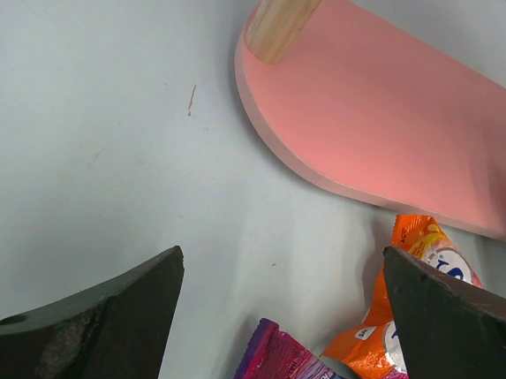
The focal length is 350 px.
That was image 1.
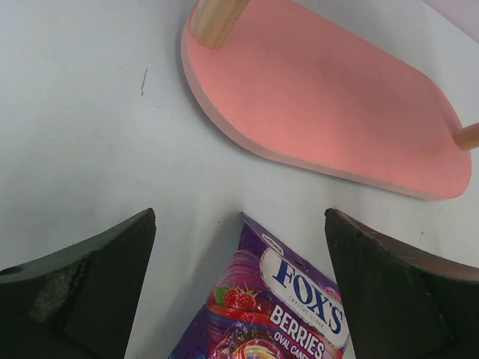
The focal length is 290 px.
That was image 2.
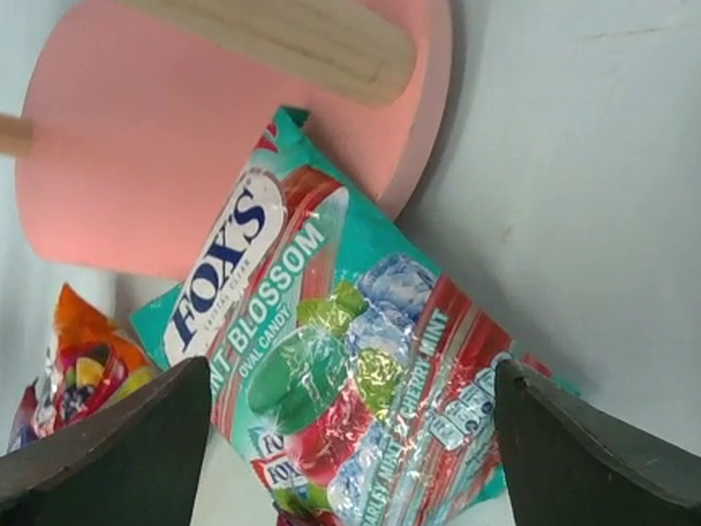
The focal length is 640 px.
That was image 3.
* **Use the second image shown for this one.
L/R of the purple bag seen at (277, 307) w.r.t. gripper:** Right
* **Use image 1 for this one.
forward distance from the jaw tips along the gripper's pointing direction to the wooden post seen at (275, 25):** 13.9 cm
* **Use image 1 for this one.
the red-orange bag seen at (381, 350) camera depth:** 20.2 cm
